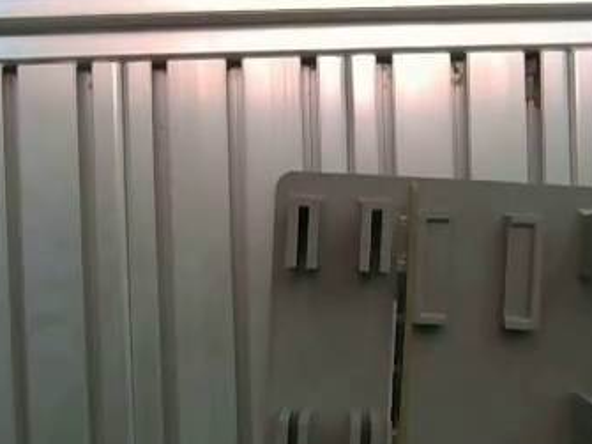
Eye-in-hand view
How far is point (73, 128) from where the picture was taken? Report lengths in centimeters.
approximately 38.2 cm
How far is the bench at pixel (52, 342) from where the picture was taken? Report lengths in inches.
approximately 14.9 in
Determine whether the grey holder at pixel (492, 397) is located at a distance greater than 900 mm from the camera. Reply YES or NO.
NO
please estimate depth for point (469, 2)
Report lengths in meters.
approximately 0.368 m
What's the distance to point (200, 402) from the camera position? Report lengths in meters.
approximately 0.374 m
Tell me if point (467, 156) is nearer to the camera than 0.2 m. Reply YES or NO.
NO
